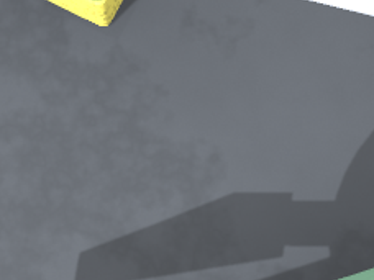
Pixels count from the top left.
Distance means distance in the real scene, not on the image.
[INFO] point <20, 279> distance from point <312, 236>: 10.5 centimetres
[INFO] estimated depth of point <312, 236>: 18.3 centimetres
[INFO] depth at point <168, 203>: 18.2 centimetres
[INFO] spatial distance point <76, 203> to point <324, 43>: 10.9 centimetres
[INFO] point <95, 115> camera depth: 18.6 centimetres
